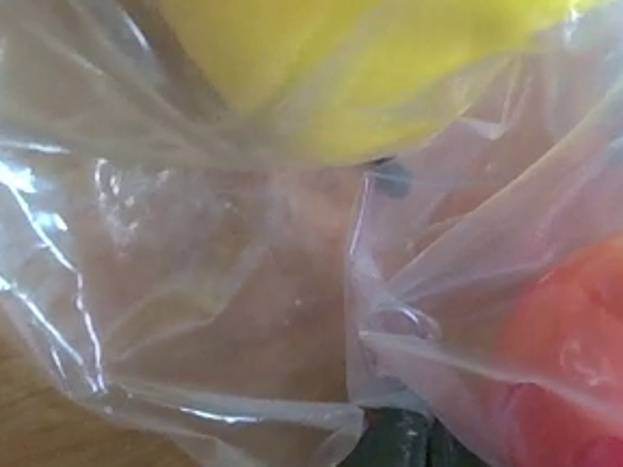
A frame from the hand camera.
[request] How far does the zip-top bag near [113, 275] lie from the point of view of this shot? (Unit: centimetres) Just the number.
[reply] 11.3
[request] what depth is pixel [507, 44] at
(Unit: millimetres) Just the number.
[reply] 123
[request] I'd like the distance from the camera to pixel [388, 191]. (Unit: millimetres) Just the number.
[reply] 126
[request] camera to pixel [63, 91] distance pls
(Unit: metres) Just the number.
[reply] 0.106
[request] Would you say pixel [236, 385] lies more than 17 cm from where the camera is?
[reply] no
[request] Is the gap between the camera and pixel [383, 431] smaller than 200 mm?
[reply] yes
